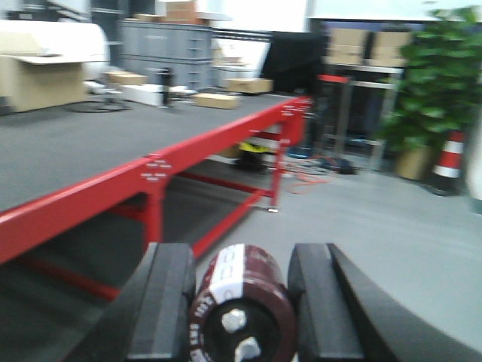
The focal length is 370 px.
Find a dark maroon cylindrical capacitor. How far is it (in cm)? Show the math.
Position in the image: (242, 313)
Edge pixels: (193, 303), (291, 303)
Size in pixels = 291 - 193 = 98 px
Actual size ≈ 2.6 cm
Depth = focal length * actual size / size in pixels = 370 * 2.6 / 98 = 9.8 cm
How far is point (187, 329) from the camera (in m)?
0.092
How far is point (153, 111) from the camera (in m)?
1.776
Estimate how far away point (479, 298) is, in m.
2.112
